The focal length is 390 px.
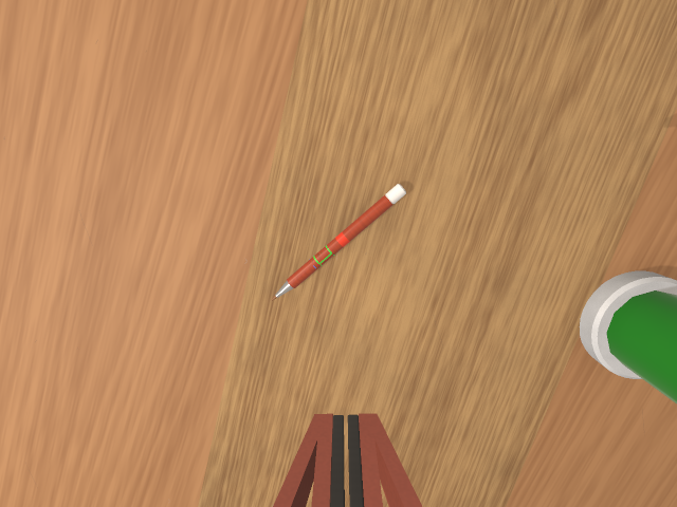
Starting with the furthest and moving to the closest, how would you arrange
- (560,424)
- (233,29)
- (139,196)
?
(560,424) → (139,196) → (233,29)

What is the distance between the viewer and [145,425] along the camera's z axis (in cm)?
37.1

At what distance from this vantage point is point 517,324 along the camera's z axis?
1.119 ft

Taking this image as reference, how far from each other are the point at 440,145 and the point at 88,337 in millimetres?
346

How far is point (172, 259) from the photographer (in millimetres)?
335

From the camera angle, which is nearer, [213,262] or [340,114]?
[340,114]

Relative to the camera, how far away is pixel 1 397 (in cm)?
36.7

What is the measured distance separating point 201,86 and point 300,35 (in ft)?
0.279

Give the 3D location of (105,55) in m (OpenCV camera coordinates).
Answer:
(-0.178, -0.151, 0.300)

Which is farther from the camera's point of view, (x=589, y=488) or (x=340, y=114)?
(x=589, y=488)

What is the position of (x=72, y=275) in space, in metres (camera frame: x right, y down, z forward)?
(-0.229, 0.019, 0.339)

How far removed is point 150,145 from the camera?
31.4 centimetres

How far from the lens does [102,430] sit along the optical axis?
373 mm

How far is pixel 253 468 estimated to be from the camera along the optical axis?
378 mm

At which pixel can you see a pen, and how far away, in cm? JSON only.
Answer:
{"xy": [343, 239], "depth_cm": 31.7}

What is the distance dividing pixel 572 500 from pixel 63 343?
499 mm

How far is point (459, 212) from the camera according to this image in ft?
1.052

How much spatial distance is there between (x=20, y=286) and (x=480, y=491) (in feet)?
1.513
